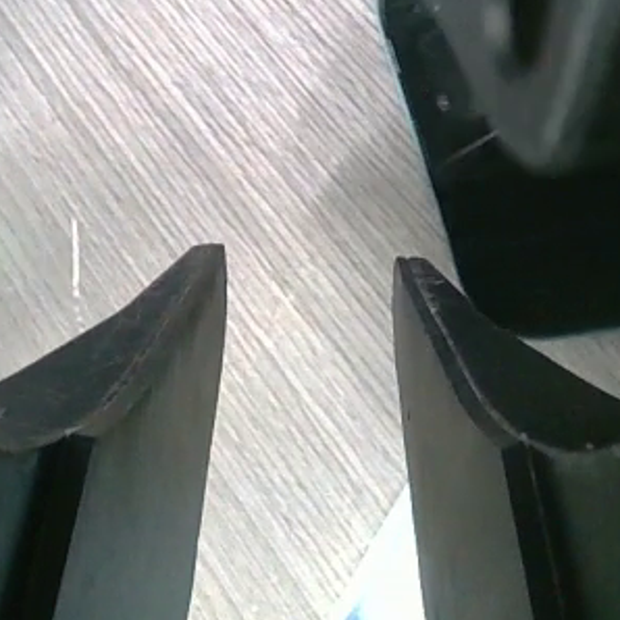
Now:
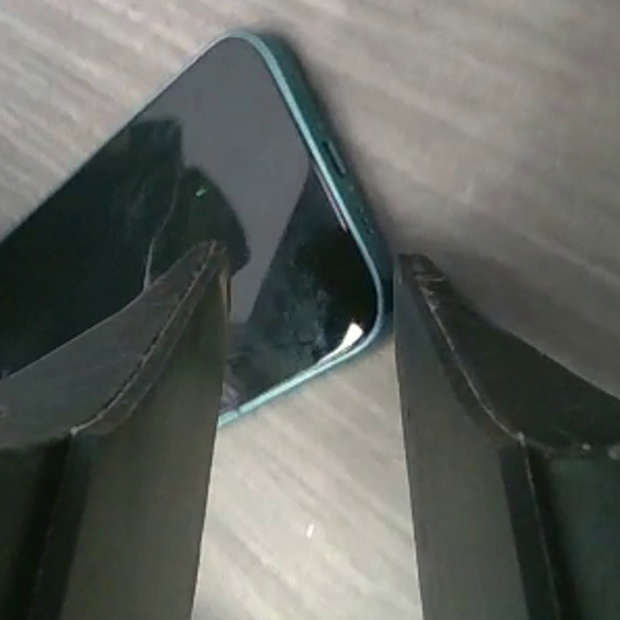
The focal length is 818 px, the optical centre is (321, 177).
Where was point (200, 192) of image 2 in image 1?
out of view
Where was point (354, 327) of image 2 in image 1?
out of view
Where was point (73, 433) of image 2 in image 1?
on the gripper
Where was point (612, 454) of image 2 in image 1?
on the gripper
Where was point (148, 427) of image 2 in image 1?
on the gripper
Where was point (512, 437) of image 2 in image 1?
on the gripper
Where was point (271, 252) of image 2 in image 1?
out of view
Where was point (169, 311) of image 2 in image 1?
on the gripper
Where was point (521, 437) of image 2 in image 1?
on the gripper
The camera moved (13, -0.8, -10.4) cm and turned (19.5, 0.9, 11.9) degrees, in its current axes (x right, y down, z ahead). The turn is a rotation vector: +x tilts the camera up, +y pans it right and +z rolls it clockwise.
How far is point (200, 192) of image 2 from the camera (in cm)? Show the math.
Match in image 1: out of view, so can't triangulate
Depth by eye: about 17.7 cm
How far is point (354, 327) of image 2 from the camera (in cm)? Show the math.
Match in image 1: out of view, so can't triangulate
Depth by eye: about 15.5 cm
